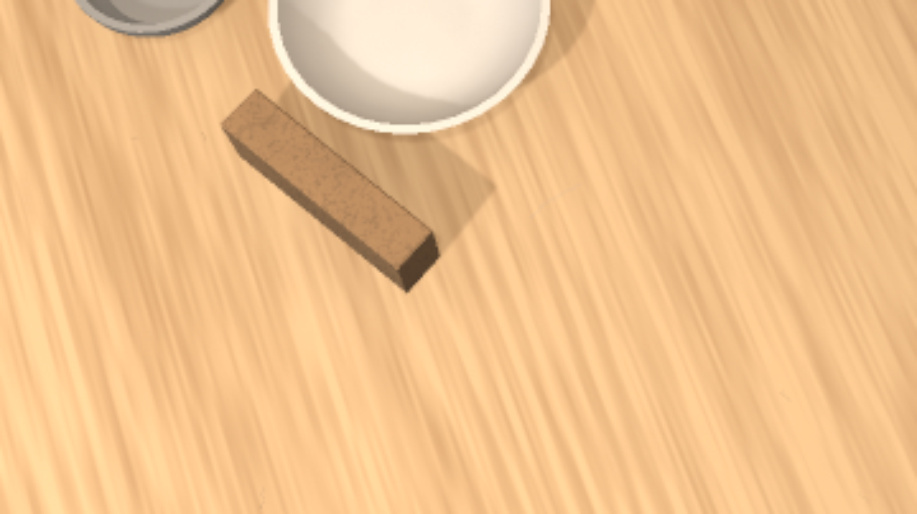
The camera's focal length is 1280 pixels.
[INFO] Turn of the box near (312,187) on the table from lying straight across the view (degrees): 41
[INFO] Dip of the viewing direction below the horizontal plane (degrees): 72
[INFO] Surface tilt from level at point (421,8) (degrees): 0
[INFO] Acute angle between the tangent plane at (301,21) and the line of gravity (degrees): 41
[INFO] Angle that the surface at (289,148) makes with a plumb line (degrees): 90
